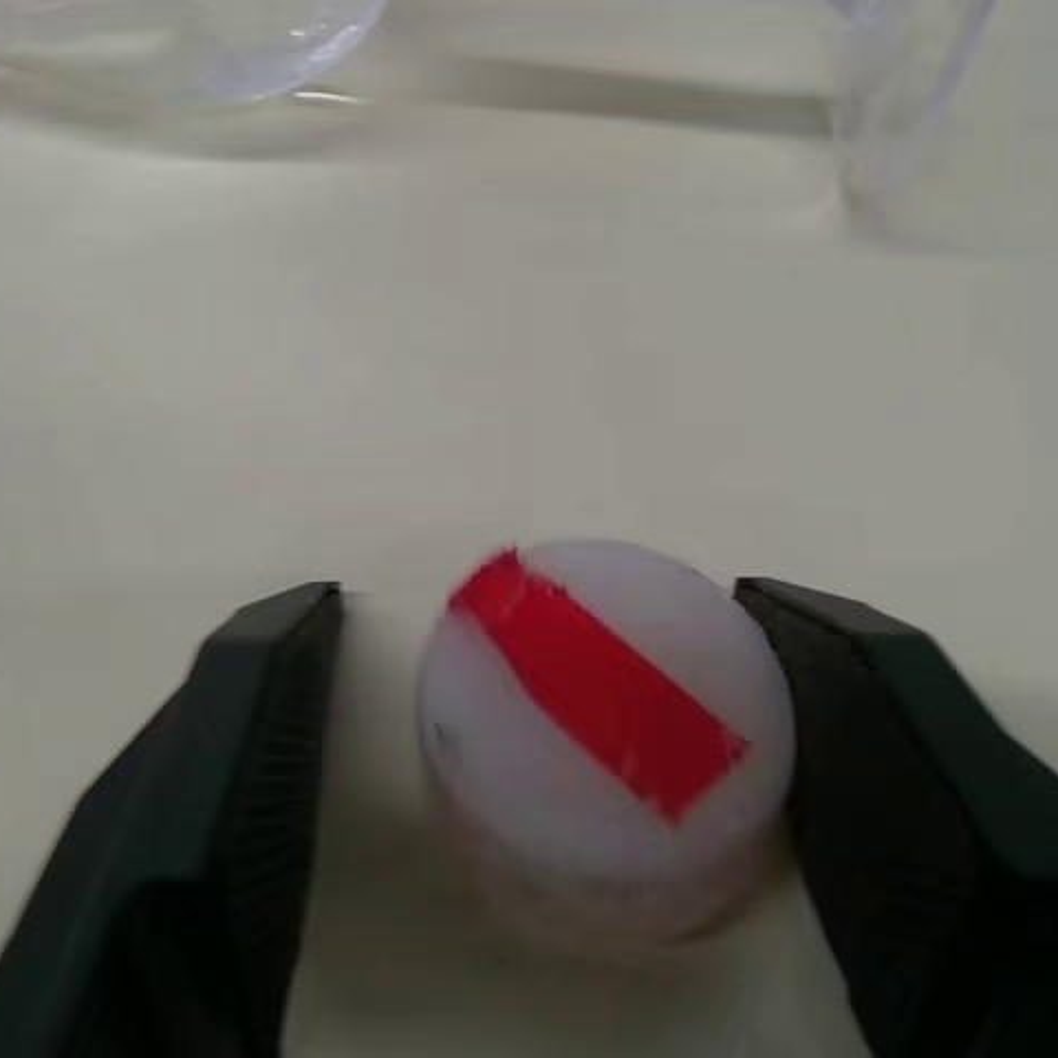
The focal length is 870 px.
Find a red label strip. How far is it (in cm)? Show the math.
Location: (611, 699)
Endpoints: (467, 582), (711, 785)
Apparent size = √((711 − 467)² + (785 − 582)²) = 317 px
Real size ≈ 2.9 cm
Depth = focal length × real size / apparent size = 870 × 2.9 / 317 = 8.0 cm
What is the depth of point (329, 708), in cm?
9.1
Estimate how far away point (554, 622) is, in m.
0.082
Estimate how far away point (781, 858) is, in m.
0.084
